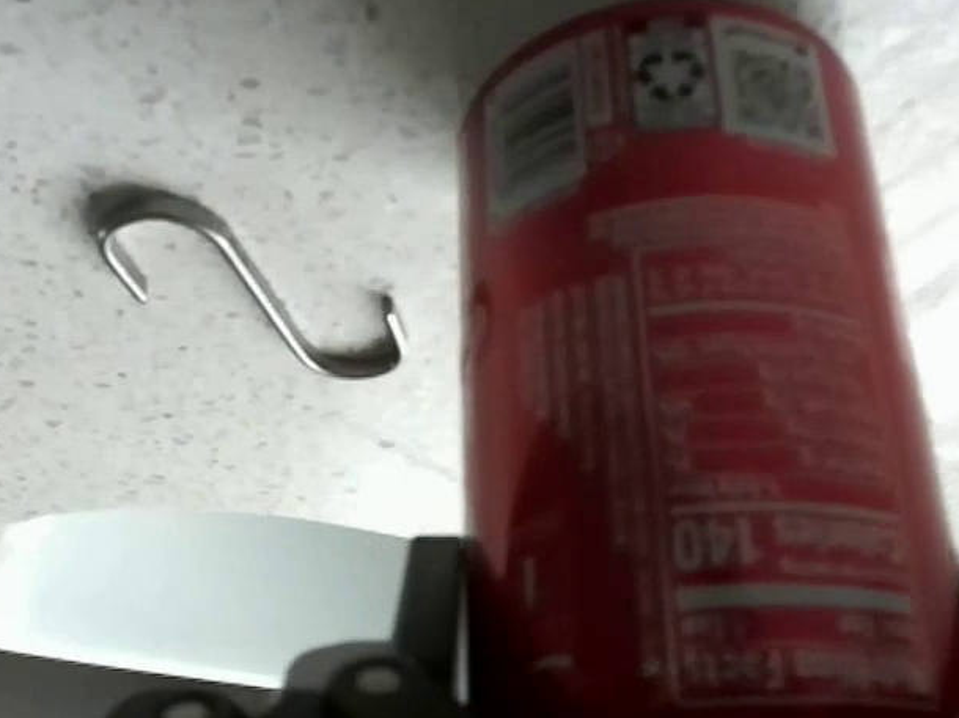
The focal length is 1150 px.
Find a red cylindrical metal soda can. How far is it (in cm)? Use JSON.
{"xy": [716, 659], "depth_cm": 12.5}
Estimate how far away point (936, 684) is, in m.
0.13
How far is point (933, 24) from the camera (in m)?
0.17
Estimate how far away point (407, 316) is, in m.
0.24
